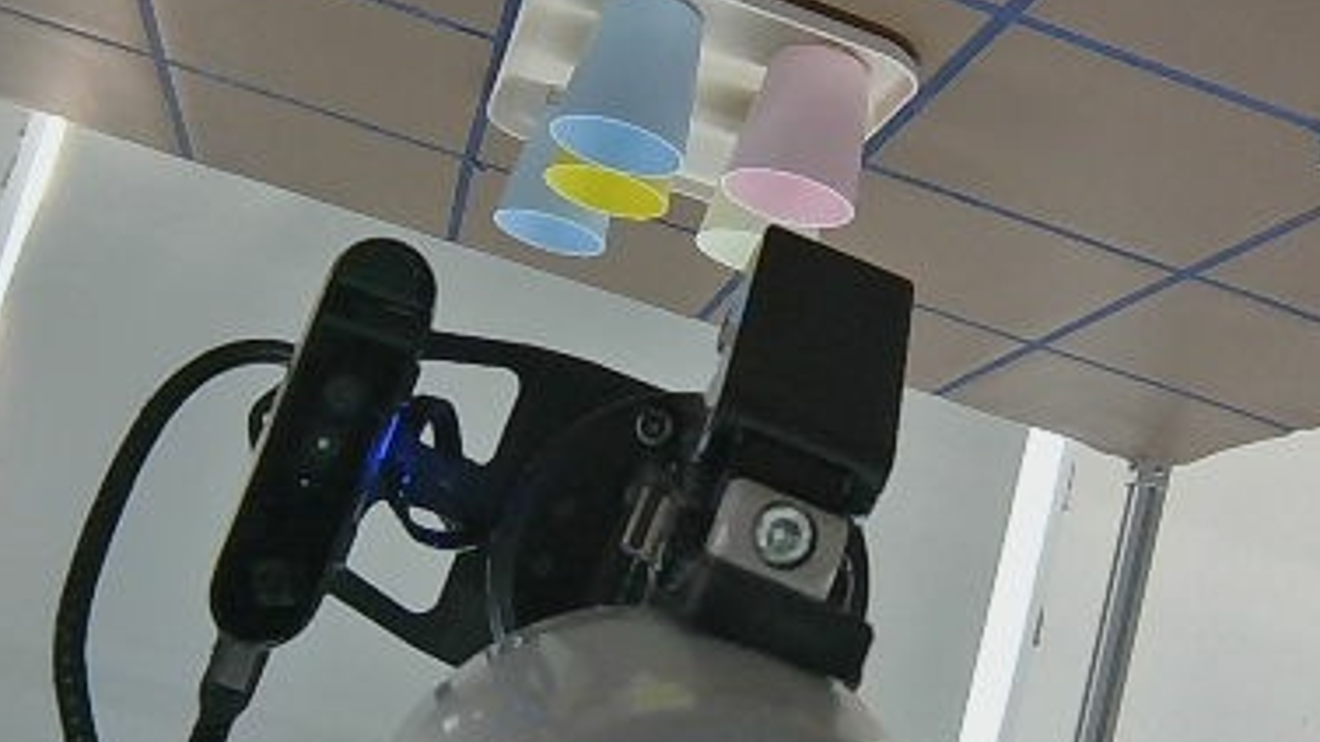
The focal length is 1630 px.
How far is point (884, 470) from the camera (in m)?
0.236
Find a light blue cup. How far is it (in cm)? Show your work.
Location: (624, 117)
Edges: (583, 62), (692, 98)
Apparent size = sqrt((692 - 583)^2 + (98 - 62)^2) = 115 px
True size ≈ 6.2 cm
Depth = focal length * true size / apparent size = 1630 * 6.2 / 115 = 87.9 cm
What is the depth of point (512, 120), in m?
1.108
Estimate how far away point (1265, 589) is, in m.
2.732
